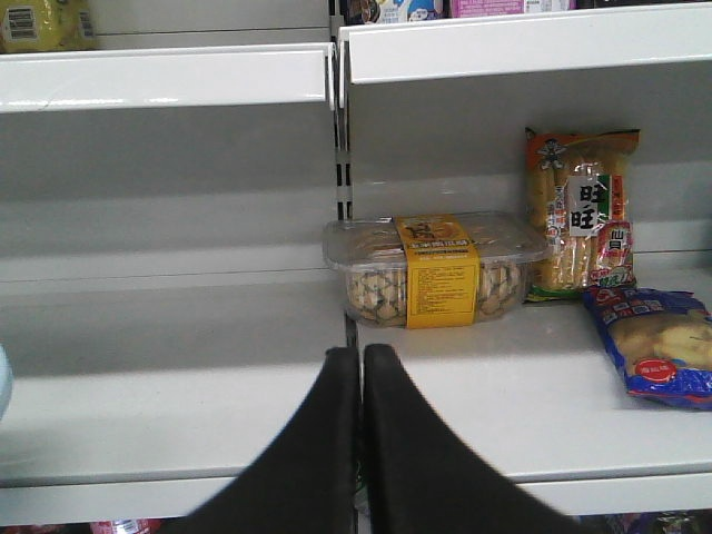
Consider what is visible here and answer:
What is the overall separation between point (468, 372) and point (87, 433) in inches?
13.62

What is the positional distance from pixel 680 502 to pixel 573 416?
0.094m

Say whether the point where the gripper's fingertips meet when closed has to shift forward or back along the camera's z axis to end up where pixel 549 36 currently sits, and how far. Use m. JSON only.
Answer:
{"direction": "forward", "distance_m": 0.182}

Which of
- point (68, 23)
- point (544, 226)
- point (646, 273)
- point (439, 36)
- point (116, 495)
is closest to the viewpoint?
point (439, 36)

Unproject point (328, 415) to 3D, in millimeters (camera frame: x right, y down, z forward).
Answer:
(-4, 25, 85)

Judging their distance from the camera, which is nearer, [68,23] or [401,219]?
[68,23]

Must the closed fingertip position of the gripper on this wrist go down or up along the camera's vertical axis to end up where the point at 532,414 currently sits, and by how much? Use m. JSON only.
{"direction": "down", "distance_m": 0.107}

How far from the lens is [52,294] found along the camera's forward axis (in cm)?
72.8

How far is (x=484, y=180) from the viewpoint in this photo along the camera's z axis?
0.701 meters

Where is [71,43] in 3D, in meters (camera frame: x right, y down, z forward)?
(-0.285, -0.210, 0.550)

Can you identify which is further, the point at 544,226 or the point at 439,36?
the point at 544,226

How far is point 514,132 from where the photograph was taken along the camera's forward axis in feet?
2.214

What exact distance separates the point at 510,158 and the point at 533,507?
2.186 feet

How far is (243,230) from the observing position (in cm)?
71.3

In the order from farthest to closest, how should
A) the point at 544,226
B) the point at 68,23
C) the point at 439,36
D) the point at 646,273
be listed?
1. the point at 646,273
2. the point at 544,226
3. the point at 68,23
4. the point at 439,36

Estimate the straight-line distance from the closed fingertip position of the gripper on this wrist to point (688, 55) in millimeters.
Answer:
299

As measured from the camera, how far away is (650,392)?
447 mm

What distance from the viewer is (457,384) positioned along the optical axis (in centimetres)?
51.3

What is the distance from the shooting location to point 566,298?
650 millimetres

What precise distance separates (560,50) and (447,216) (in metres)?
0.391

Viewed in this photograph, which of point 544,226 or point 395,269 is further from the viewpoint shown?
point 544,226

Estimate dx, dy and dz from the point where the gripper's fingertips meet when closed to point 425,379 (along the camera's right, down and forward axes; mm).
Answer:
(65, 91, 403)

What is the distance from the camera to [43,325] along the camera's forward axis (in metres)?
0.657

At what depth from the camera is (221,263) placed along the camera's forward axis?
0.729m

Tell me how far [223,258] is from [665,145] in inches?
22.72

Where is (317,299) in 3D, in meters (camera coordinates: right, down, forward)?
(-0.049, 0.058, 0.684)

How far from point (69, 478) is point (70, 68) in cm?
30.9
